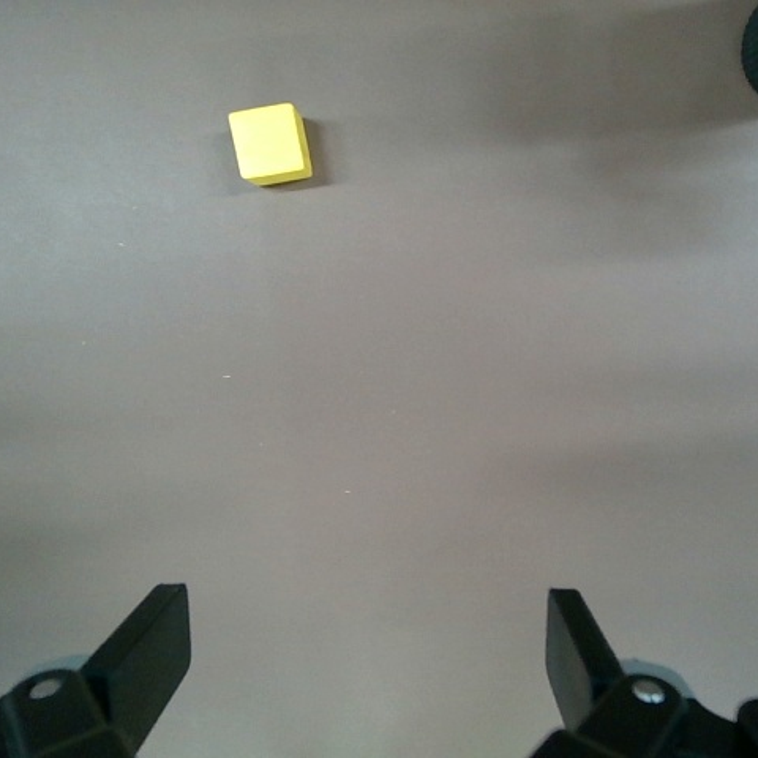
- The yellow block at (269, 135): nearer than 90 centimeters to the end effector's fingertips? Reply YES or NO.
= YES
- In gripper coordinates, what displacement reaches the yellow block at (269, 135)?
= left 9.5 centimeters / up 20.9 centimeters / forward 31.8 centimeters
